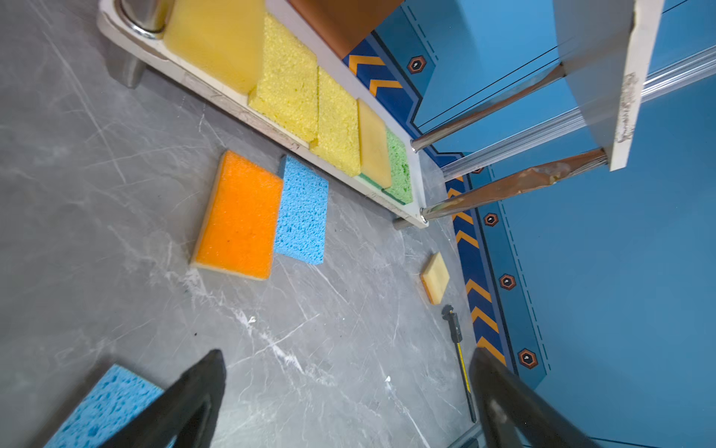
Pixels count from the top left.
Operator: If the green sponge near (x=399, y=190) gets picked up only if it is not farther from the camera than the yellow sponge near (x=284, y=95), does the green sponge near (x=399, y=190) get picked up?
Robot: No
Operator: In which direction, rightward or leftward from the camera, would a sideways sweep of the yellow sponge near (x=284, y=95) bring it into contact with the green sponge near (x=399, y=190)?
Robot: Rightward
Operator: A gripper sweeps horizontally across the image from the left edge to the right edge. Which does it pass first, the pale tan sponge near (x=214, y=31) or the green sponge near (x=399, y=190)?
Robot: The pale tan sponge
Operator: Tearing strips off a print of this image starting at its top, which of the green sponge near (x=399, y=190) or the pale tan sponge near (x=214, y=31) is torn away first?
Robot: The pale tan sponge
